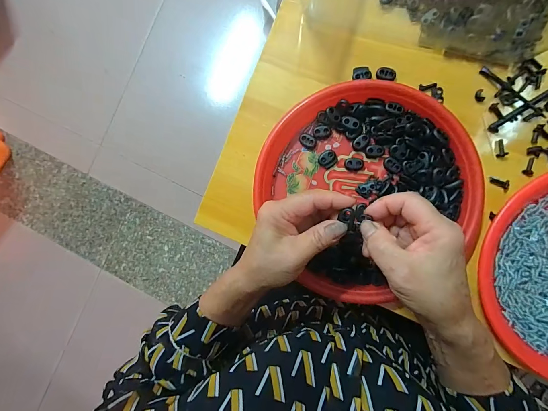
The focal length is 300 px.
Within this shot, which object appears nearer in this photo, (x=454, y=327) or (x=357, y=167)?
(x=454, y=327)

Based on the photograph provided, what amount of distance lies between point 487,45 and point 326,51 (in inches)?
6.64

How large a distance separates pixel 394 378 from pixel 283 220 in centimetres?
15.9

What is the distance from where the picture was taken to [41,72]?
101.4 cm

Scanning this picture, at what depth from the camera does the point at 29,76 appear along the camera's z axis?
102.0 cm

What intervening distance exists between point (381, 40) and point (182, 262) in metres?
0.80

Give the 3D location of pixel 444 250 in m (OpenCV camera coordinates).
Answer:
(0.125, 0.033, 0.220)

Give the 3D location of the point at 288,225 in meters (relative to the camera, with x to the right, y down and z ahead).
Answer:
(0.013, 0.018, 0.266)

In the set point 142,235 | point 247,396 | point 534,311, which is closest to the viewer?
point 247,396

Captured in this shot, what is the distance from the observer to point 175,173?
1005 millimetres

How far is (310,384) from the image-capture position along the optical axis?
242 millimetres

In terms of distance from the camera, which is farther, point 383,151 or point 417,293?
point 383,151

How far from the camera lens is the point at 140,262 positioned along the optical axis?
0.95m

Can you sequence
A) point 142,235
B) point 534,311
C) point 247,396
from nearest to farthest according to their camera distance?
point 247,396
point 534,311
point 142,235

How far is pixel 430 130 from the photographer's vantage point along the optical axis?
32.2cm

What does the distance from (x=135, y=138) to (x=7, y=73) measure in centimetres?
52.5

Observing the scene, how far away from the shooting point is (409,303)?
0.750 ft

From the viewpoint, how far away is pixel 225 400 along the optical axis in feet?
0.72

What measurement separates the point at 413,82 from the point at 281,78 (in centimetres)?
15.1

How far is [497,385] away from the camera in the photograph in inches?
9.87

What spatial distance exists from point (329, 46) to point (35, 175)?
1097 millimetres

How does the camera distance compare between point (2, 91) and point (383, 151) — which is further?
point (2, 91)

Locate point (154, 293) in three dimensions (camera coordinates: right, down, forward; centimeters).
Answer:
(-37.3, 27.5, 93.6)
